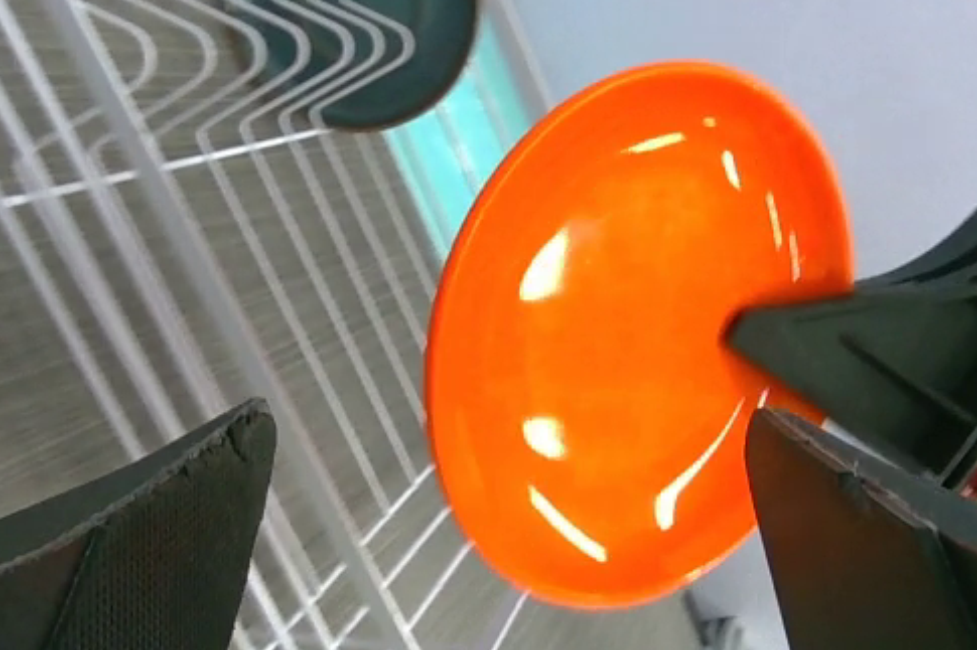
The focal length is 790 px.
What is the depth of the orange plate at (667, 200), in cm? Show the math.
True size ≈ 14.3 cm
Edges: (571, 604), (695, 63)
Apparent size = √((695 − 571)² + (604 − 63)²) = 555 px
Depth = focal length × true size ÷ apparent size = 790 × 14.3 ÷ 555 = 20.4 cm
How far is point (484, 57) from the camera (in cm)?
69.4
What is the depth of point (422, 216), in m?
0.54
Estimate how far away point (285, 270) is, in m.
0.41
